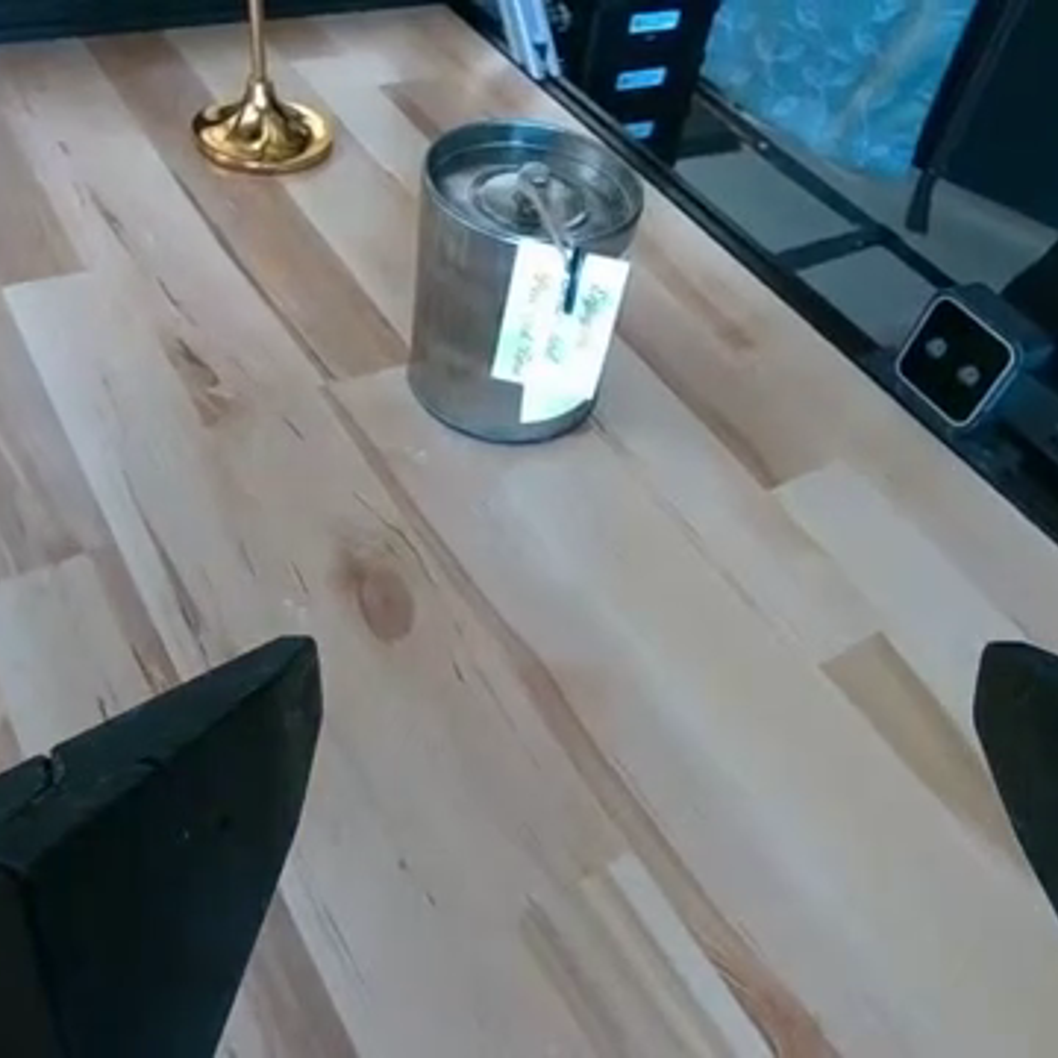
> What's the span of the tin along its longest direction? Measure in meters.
0.117m.
